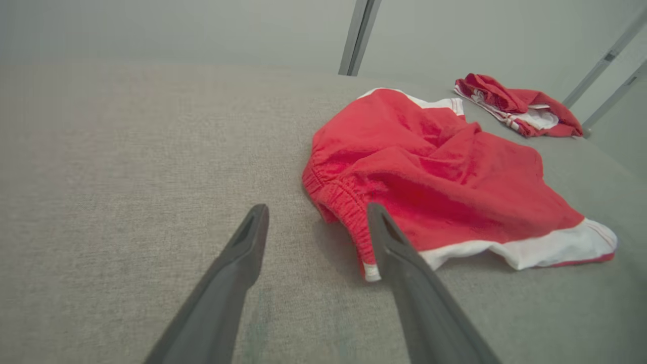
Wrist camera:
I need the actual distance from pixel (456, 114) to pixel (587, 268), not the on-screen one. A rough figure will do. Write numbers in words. twenty-three centimetres
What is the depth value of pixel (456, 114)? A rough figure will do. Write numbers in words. thirty-five centimetres
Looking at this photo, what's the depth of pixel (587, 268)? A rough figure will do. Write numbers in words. twenty-three centimetres
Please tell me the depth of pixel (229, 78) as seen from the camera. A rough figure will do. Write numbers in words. thirty-two centimetres
